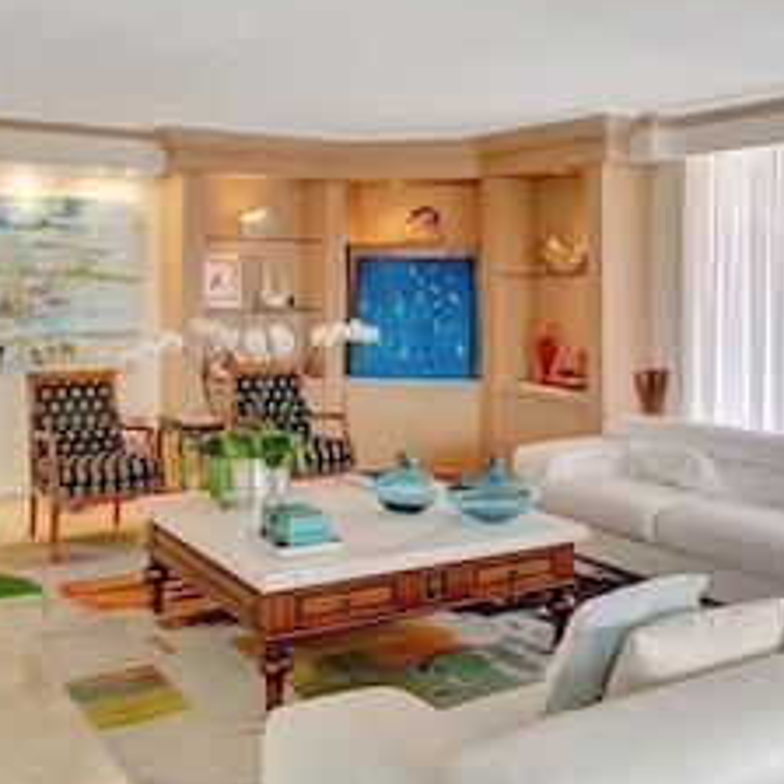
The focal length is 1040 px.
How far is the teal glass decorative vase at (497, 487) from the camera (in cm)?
421.9
